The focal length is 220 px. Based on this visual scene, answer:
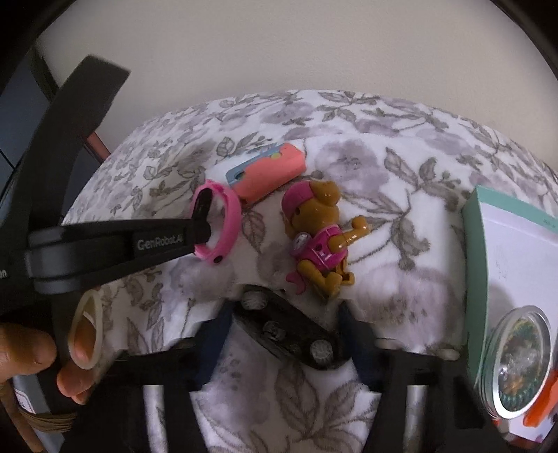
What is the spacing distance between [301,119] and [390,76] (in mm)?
170

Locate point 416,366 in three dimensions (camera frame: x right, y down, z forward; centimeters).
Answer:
(4.9, 4.4, 5.8)

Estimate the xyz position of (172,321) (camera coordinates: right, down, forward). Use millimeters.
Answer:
(-90, 62, 150)

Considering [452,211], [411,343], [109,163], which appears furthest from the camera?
[109,163]

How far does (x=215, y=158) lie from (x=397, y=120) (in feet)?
0.763

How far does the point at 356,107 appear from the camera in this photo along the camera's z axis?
233 millimetres

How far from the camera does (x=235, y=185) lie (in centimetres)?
17.7

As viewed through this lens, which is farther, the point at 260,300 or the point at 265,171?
the point at 265,171

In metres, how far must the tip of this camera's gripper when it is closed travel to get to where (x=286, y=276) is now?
0.018

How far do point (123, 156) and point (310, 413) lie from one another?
0.617 metres

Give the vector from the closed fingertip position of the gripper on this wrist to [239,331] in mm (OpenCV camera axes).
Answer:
(-30, 21, 6)

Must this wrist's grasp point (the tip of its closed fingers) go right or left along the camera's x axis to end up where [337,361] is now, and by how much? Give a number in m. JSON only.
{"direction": "right", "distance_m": 0.028}

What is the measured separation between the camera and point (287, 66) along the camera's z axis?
10.99 inches

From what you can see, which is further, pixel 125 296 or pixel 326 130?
pixel 326 130

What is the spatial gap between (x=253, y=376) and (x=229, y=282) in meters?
0.070

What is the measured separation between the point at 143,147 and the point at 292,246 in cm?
45.8

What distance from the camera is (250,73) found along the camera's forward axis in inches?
12.42

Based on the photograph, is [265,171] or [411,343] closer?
[411,343]

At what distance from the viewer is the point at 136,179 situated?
292 mm

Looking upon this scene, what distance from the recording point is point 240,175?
7.15 inches

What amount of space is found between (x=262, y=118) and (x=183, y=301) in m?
0.257

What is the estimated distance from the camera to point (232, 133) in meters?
0.266

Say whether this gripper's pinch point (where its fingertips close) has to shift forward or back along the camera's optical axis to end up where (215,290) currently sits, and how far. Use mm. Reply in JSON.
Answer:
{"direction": "forward", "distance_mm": 26}

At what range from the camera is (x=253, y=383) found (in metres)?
0.116

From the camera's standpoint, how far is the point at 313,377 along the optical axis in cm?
11.0

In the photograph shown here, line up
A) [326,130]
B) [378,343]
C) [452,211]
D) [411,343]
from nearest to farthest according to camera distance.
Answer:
[378,343]
[411,343]
[452,211]
[326,130]

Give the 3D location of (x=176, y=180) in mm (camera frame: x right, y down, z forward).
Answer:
(-138, -84, 245)
